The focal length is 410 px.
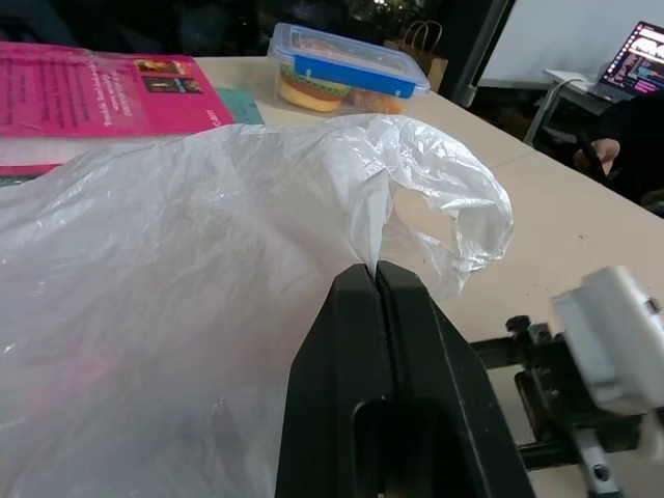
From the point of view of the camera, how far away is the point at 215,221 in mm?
128

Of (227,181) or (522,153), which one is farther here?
(522,153)

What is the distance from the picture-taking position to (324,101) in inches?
20.81

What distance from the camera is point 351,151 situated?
11.2 cm

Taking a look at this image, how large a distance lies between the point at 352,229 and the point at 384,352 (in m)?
0.038

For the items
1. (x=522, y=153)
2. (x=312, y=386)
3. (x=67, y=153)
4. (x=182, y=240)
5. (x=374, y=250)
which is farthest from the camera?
(x=522, y=153)

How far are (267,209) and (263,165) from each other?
1.7cm

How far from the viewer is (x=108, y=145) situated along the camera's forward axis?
29.5 cm

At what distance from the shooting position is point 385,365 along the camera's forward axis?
2.38 inches

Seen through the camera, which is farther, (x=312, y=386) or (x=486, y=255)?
(x=486, y=255)

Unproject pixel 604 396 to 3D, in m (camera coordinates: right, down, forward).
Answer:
(0.098, 0.053, 0.144)

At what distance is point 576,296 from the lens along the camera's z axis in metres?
0.158

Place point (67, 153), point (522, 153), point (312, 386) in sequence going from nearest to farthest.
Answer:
point (312, 386), point (67, 153), point (522, 153)

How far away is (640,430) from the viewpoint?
152 mm

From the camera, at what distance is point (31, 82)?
1.057ft

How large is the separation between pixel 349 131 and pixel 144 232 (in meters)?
0.073

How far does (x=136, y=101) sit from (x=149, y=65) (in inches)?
3.41

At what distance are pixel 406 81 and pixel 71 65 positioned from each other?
358 millimetres

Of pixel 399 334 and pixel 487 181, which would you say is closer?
pixel 399 334

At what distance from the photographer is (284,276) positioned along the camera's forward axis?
0.111 meters

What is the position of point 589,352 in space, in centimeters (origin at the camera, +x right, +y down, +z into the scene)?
(9.5, 3.8, 14.9)

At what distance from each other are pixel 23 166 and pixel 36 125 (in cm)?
3.1

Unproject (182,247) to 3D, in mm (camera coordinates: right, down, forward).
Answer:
(-47, -1, 128)
